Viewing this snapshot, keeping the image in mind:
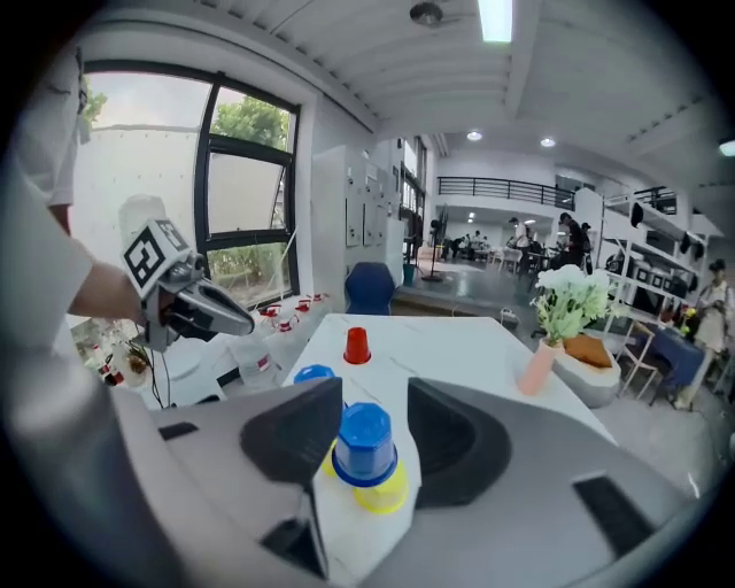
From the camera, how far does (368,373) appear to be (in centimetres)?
38.8

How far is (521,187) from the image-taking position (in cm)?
417.2

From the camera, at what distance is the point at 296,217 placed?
66.47 inches

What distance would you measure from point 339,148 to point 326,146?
48.3 centimetres

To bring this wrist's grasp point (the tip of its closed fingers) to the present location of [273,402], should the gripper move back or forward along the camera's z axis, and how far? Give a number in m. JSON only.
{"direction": "back", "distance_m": 0.044}

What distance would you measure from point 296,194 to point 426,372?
1976 mm

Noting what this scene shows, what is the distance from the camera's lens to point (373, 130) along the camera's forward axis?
2.136m

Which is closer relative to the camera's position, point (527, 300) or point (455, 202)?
point (527, 300)

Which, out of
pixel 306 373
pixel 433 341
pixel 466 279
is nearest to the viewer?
pixel 306 373

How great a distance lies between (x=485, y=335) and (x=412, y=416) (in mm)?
573

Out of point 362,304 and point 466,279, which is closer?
point 362,304

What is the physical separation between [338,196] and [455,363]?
1501 millimetres

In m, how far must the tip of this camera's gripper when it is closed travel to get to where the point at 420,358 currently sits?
0.383

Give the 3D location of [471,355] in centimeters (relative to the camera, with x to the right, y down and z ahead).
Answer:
(28.1, 18.3, 44.5)

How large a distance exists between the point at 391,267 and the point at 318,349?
207.2 centimetres

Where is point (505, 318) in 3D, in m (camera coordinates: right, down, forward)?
(1.630, 0.329, 1.826)

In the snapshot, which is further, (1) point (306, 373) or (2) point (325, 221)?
(2) point (325, 221)

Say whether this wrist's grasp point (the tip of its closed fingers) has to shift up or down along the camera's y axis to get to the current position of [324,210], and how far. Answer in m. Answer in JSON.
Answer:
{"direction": "up", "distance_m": 0.811}

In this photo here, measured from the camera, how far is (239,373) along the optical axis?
1.102m

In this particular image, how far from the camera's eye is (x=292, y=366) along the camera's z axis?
1.101 m

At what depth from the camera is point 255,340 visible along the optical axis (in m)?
1.039

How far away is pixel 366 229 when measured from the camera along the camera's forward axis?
174.8cm

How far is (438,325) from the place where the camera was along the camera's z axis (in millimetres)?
611

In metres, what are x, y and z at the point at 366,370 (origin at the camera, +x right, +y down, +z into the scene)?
(-0.017, 0.191, 0.400)

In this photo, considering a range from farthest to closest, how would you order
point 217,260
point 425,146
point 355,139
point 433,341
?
1. point 425,146
2. point 355,139
3. point 217,260
4. point 433,341

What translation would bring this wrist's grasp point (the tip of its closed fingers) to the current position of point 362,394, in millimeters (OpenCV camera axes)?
(-17, 160, 223)

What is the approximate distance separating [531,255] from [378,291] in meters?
4.801
